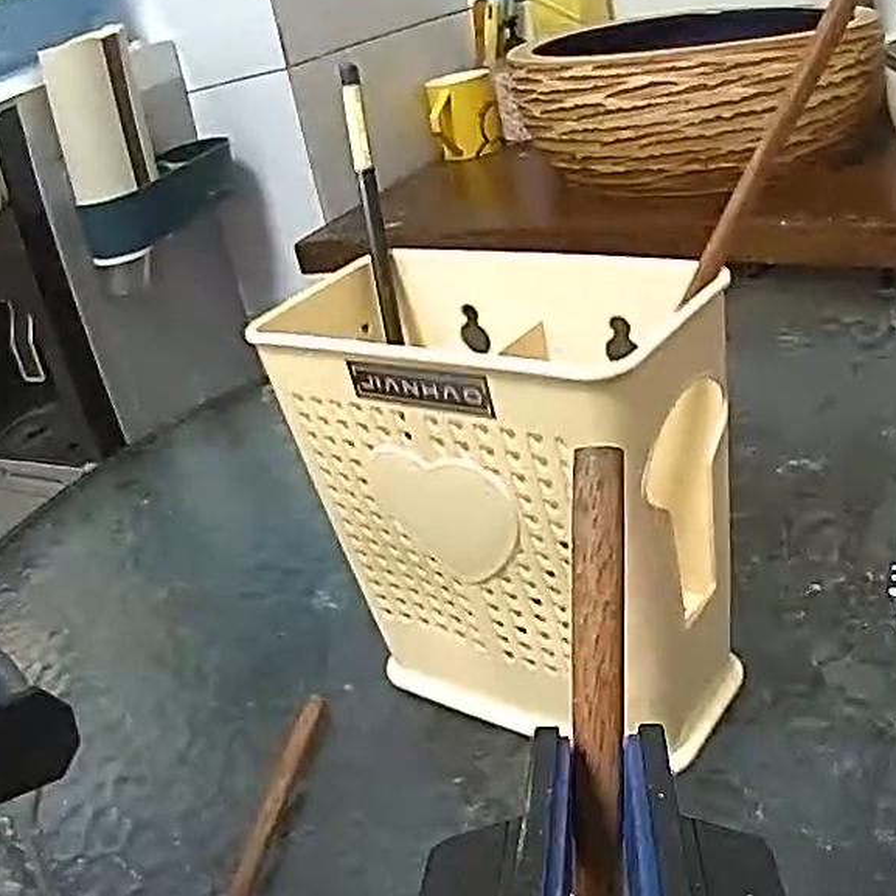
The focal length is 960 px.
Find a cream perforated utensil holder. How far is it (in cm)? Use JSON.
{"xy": [440, 448], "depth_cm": 27.3}
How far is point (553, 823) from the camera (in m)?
0.098
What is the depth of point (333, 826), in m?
0.320
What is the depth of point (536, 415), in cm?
24.5
